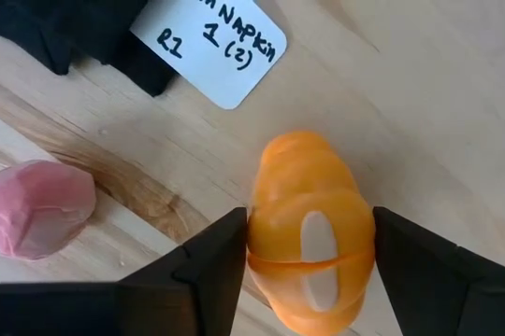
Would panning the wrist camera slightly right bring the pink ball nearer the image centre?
no
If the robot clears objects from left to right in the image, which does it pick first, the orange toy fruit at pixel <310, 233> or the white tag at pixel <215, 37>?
the white tag
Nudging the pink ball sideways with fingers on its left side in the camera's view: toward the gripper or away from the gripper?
toward the gripper
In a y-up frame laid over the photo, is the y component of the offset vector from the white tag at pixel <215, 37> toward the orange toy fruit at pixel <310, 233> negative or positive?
negative
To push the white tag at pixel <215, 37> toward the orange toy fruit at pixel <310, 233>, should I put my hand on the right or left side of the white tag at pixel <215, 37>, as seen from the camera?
left
